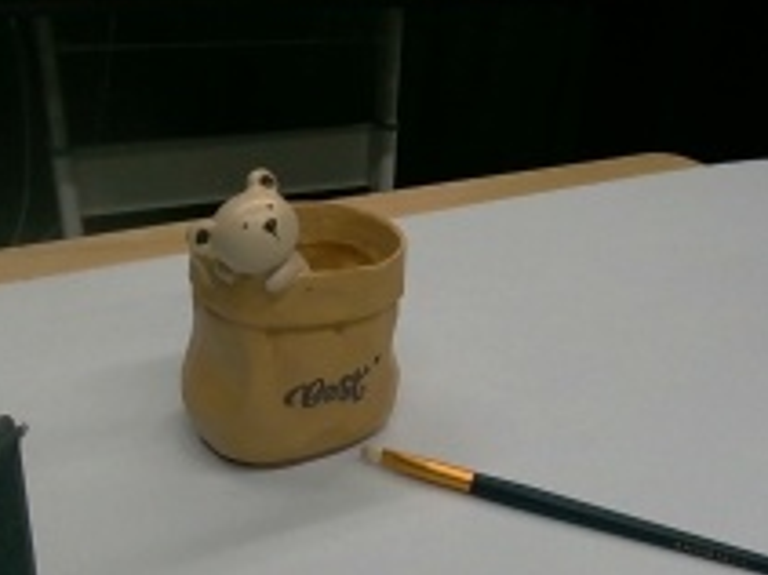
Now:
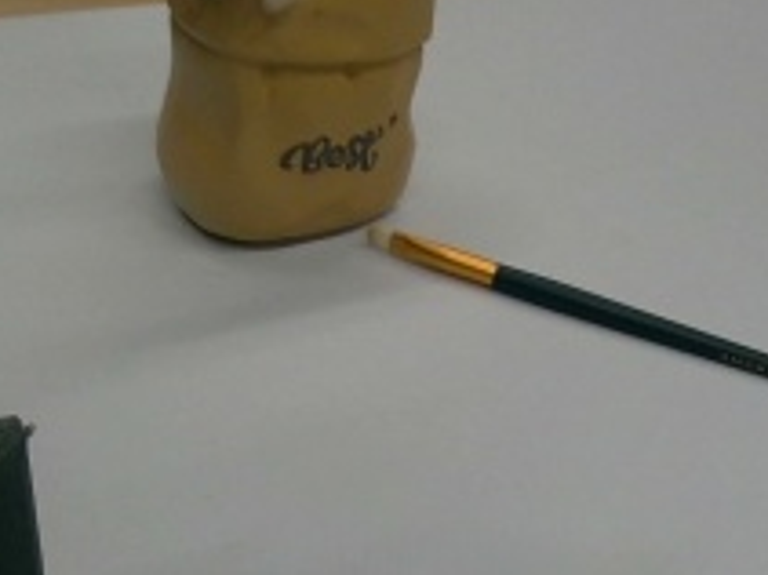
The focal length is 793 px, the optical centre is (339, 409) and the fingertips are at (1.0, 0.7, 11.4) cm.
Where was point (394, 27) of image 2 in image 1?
[372, 292]
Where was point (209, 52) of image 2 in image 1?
[222, 320]
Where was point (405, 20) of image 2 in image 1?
[381, 286]
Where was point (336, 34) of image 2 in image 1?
[325, 302]
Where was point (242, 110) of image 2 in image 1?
[250, 363]
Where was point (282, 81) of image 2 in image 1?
[282, 340]
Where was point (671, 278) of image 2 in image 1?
[632, 476]
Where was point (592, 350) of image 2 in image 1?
[563, 543]
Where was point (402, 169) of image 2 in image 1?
[388, 394]
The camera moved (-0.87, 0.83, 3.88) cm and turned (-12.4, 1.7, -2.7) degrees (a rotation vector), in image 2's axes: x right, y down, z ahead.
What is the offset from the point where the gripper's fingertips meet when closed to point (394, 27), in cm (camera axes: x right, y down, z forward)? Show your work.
Same point in image 1: (372, 292)
Lens distortion: small
Corrected for the turn = (372, 292) rotated by (12.4, -1.7, 2.7) degrees = (360, 109)
Shift in y = 109 - 27 = 82 px
Pixels from centre = 109 - 409 = -300 px
Depth = (focal length · move down - pixels from centre · move ahead) / shift = (793 · 0.83 - (-300) · 3.88) / 82 = (658.19 - (-1164)) / 82 = 1822.19 / 82 = 22.2 cm
Right of the camera = (x - centre x) · depth / focal length = (394 - 339) · 22.2 / 793 = 1.5 cm
Down from the camera = (y - centre y) · depth / focal length = (27 - 409) · 22.2 / 793 = -10.7 cm
From the fingertips = (right, down, depth) - fingertips = (1.5, -10.7, 22.2) - (1.0, 0.7, 11.4) = (0.5, -11.4, 10.8) cm
Would closing now pinch that exact spot? no
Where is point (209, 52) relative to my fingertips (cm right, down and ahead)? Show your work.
Same point in image 1: (222, 320)
Lens distortion: small
Corrected for the turn = (222, 320) rotated by (12.4, -1.7, 2.7) degrees = (200, 132)
Shift in y = 132 - 52 = 80 px
Pixels from centre = 132 - 409 = -277 px
Depth = (focal length · move down - pixels from centre · move ahead) / shift = (793 · 0.83 - (-277) · 3.88) / 80 = (658.19 - (-1074.76)) / 80 = 1732.95 / 80 = 21.7 cm
Right of the camera = (x - centre x) · depth / focal length = (209 - 339) · 21.7 / 793 = -3.6 cm
Down from the camera = (y - centre y) · depth / focal length = (52 - 409) · 21.7 / 793 = -9.8 cm
From the fingertips = (right, down, depth) - fingertips = (-3.6, -9.8, 21.7) - (1.0, 0.7, 11.4) = (-4.6, -10.5, 10.3) cm
Would closing now pinch that exact spot? no
